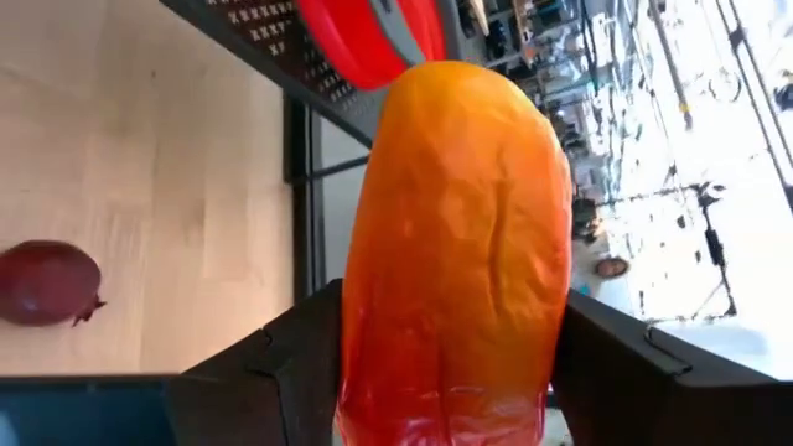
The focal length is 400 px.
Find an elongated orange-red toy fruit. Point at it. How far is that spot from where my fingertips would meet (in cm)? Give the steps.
Where the fingertips would meet: at (438, 293), depth ≈ 10.9 cm
Elongated orange-red toy fruit: at (459, 278), depth ≈ 8.2 cm
Ahead = object depth - fingertip depth = 8.2 - 10.9 = -2.7 cm
Right of the fingertips ≈ 0.2 cm
Down from the fingertips ≈ -0.8 cm
Straight-line distance = sqrt(ahead^2 + right^2 + down^2) = sqrt((-2.7)^2 + 0.2^2 + (-0.8)^2) = 2.8 cm
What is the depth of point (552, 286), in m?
0.084
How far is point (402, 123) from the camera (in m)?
0.088
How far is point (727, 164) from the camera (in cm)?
267.5
